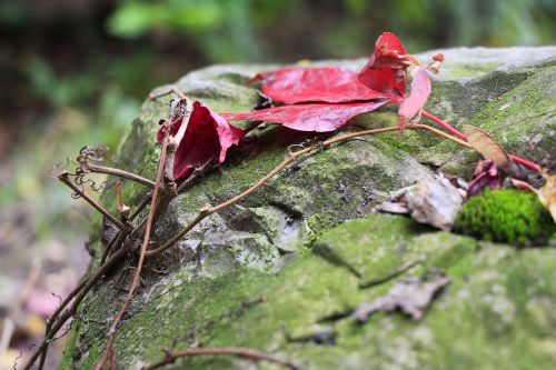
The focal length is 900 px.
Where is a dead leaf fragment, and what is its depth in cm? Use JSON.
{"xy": [405, 298], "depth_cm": 28.8}
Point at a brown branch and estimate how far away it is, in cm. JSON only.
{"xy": [283, 166], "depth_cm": 35.4}
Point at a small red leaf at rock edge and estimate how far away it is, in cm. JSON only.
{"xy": [309, 115], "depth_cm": 37.5}
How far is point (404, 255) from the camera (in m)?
0.30
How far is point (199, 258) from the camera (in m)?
0.35
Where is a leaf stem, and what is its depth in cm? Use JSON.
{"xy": [465, 138], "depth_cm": 35.3}
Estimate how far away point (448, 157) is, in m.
0.36
